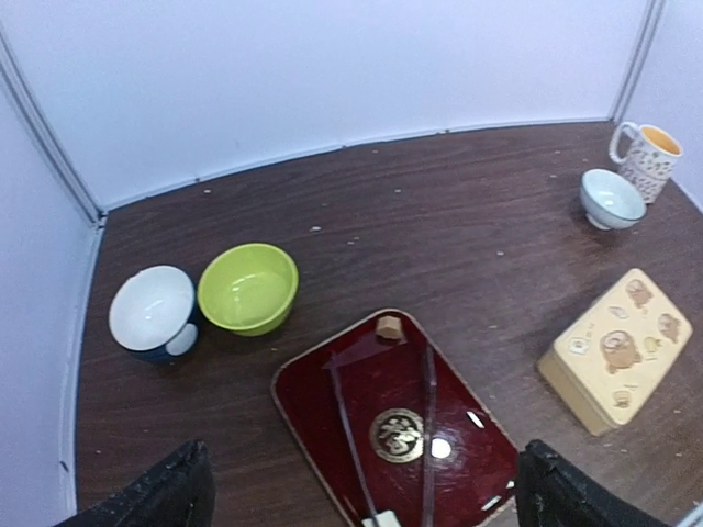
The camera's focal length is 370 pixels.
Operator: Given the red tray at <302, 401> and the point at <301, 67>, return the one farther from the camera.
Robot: The point at <301, 67>
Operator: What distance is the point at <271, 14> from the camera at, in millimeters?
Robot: About 432 millimeters
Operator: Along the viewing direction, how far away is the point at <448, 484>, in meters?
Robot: About 0.304 meters
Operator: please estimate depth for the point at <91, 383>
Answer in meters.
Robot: About 0.370 meters
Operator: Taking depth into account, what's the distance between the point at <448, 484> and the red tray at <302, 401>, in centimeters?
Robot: About 16.8 centimeters
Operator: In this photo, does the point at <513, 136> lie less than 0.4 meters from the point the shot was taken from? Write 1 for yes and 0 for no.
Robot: 0
